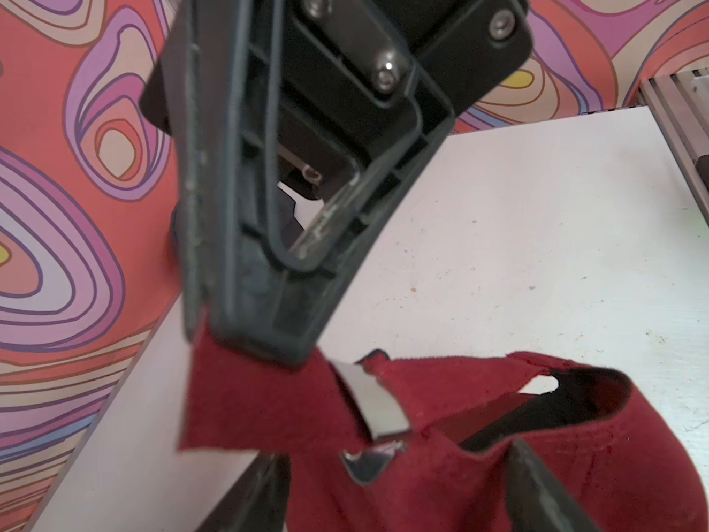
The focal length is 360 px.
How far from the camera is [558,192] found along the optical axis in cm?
44.8

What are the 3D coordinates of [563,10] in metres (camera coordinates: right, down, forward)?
(0.315, -0.359, 0.498)

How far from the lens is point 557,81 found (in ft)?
1.867

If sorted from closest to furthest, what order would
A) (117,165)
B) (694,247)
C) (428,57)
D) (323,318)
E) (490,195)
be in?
1. (323,318)
2. (428,57)
3. (694,247)
4. (490,195)
5. (117,165)

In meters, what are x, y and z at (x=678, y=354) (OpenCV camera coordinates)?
(0.286, 0.073, 0.289)

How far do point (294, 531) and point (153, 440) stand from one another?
0.396 metres

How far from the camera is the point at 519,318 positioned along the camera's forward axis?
1.194 feet

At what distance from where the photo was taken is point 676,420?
263 millimetres

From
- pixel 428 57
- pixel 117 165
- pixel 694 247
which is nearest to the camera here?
pixel 428 57

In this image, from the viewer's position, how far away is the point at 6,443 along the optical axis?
451 millimetres

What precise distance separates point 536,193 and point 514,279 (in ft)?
0.463

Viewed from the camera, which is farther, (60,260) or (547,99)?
(547,99)

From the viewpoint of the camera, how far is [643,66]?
515 mm

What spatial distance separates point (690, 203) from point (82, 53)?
79.9cm

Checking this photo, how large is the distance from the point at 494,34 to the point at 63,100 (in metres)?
0.611

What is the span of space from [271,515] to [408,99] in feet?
0.308

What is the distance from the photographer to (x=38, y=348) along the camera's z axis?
0.481 metres

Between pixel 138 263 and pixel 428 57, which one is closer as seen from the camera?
pixel 428 57

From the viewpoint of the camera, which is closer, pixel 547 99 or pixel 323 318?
pixel 323 318

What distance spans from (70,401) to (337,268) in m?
0.589

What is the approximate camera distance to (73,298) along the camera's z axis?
20.20 inches

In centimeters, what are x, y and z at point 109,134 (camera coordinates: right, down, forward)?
(-35.1, -18.1, 56.0)

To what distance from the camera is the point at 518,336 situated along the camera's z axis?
35.3 centimetres
